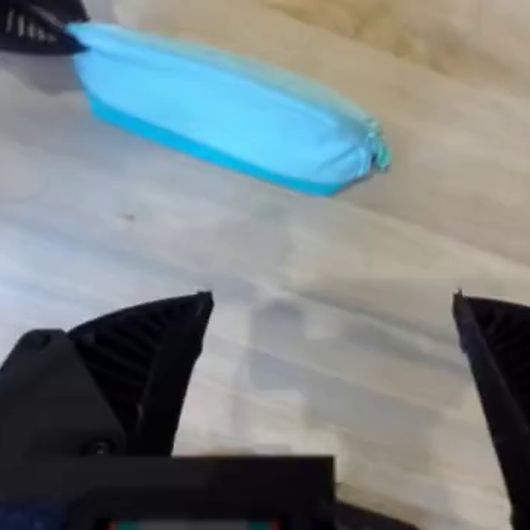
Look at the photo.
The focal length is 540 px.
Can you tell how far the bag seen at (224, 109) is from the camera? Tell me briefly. 384 mm.
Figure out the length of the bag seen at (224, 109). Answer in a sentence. It measures roughly 253 mm.
